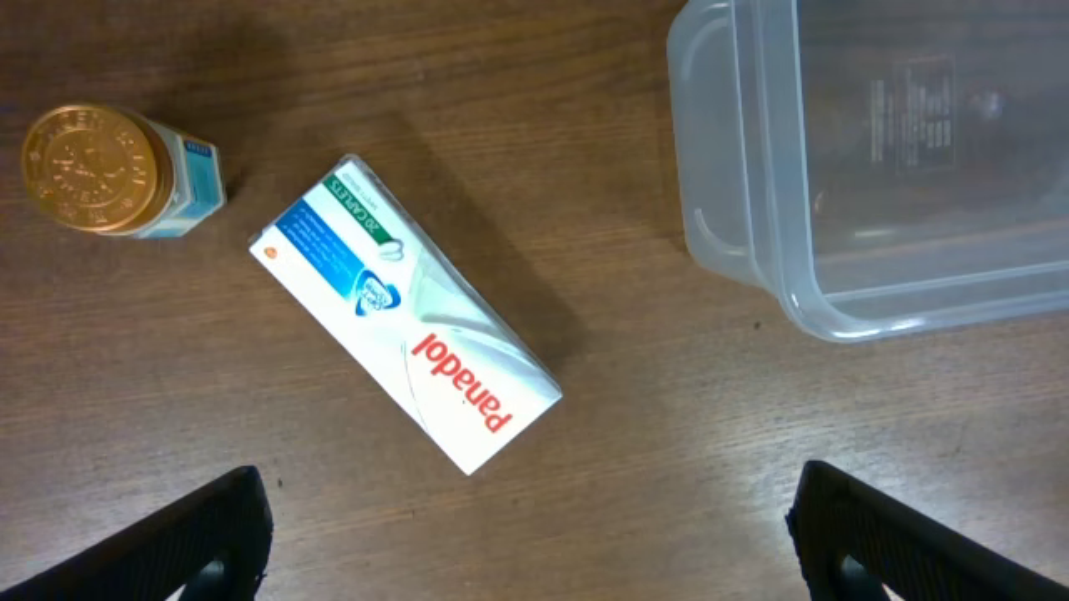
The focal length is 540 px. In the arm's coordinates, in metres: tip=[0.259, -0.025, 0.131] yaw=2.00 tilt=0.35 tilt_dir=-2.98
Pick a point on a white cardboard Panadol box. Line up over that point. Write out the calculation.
White cardboard Panadol box: at (346, 251)
Spot straight below the gripper: (506, 354)
Offset right in the image ≈ -0.058 m
Offset up in the image ≈ 0.040 m
Image right, in the arm's axes = (cos(yaw), sin(yaw)) = (cos(2.00), sin(2.00)) = (-0.416, 0.909)
Image up, in the arm's axes = (-sin(yaw), cos(yaw)) = (-0.909, -0.416)
Move = offset right · image right + offset up · image up = -0.058 · (-0.416, 0.909) + 0.040 · (-0.909, -0.416) = (-0.012, -0.069) m
Target = tip + move = (0.259, -0.025) + (-0.012, -0.069) = (0.247, -0.094) m
Length of the move = √((-0.012)² + (-0.069)²) = 0.070 m
Lined up already (within 0.02 m)? 0.070 ≥ 0.02, so no
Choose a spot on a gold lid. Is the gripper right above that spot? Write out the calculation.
Gold lid: at (97, 177)
Spot straight below the gripper: (506, 354)
Offset right in the image ≈ -0.127 m
Offset up in the image ≈ 0.062 m
Image right, in the arm's axes = (cos(yaw), sin(yaw)) = (cos(2.00), sin(2.00)) = (-0.416, 0.909)
Image up, in the arm's axes = (-sin(yaw), cos(yaw)) = (-0.909, -0.416)
Move = offset right · image right + offset up · image up = -0.127 · (-0.416, 0.909) + 0.062 · (-0.909, -0.416) = (-0.004, -0.141) m
Target = tip + move = (0.259, -0.025) + (-0.004, -0.141) = (0.255, -0.166) m
Length of the move = √((-0.004)² + (-0.141)²) = 0.141 m
Lined up (within 0.02 m)? 0.141 ≥ 0.02, so no
